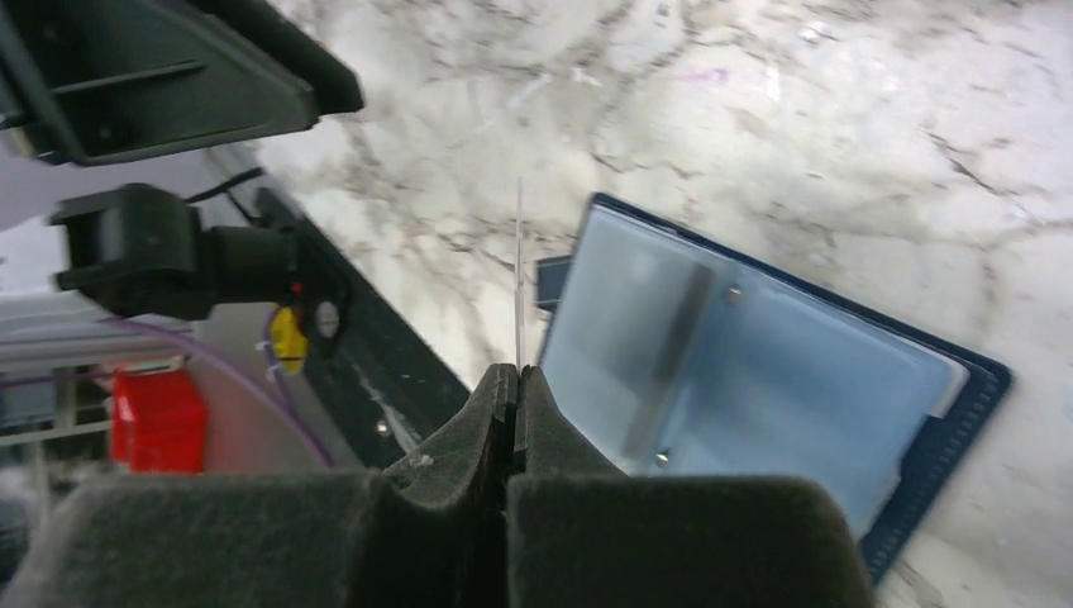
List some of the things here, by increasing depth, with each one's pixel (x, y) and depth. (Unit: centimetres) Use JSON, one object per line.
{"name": "blue plastic case", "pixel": [675, 350], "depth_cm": 20.5}
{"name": "red plastic object", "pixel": [160, 419], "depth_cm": 66.4}

